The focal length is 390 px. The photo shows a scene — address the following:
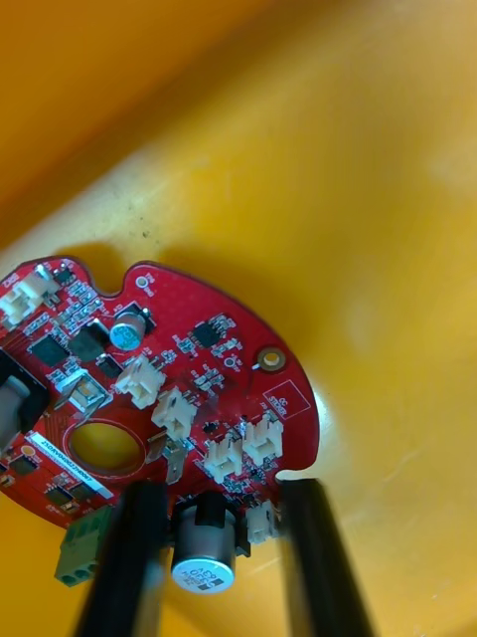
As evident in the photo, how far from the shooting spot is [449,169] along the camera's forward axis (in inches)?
3.48

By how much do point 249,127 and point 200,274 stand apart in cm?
3.4

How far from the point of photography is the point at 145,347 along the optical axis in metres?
0.085

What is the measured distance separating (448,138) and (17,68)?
92 millimetres

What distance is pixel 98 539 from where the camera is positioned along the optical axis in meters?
0.103

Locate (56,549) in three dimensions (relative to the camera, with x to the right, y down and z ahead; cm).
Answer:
(-5.2, 7.3, 11.7)

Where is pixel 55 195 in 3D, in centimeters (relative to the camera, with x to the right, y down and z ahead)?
(-3.8, -2.5, 8.6)

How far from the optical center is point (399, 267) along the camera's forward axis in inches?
3.80

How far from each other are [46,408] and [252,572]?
0.098 m

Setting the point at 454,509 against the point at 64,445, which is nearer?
the point at 64,445

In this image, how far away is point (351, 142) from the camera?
8.4 cm

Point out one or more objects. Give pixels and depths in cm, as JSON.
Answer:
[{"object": "round red circuit board", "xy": [199, 368], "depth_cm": 8.7}]

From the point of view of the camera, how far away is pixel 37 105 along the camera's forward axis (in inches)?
3.14

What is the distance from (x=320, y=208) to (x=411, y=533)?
0.398 ft

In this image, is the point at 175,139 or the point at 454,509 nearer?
the point at 175,139

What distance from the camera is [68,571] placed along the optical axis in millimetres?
101

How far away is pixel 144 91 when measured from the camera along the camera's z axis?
8.0 cm

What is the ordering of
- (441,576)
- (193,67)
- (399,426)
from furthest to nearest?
(441,576) > (399,426) > (193,67)
